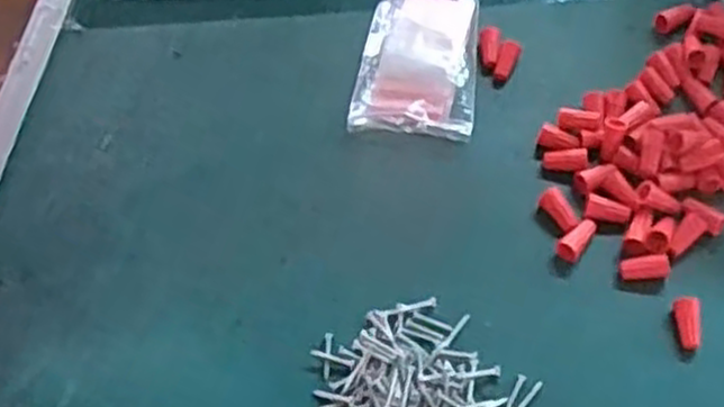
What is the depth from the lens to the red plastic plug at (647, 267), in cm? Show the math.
Edge pixels: (618, 270), (670, 266)
Real span across the line of sight ~ 2.5 cm
Apparent span = sqrt((670 - 618)**2 + (270 - 266)**2) = 52 px
Focal length ~ 870 px
Depth = focal length * real span / apparent span = 870 * 2.5 / 52 = 41.8 cm
